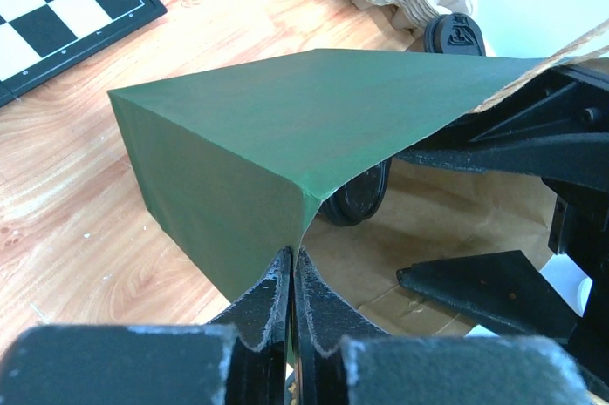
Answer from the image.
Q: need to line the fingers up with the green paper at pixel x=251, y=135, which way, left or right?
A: left
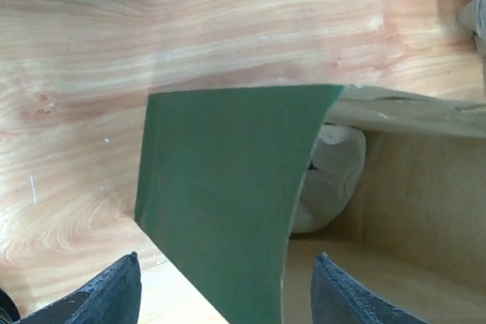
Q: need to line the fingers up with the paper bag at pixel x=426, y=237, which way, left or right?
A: right
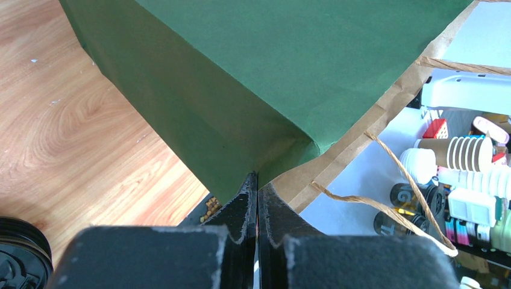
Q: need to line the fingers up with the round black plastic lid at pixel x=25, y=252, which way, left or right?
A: left
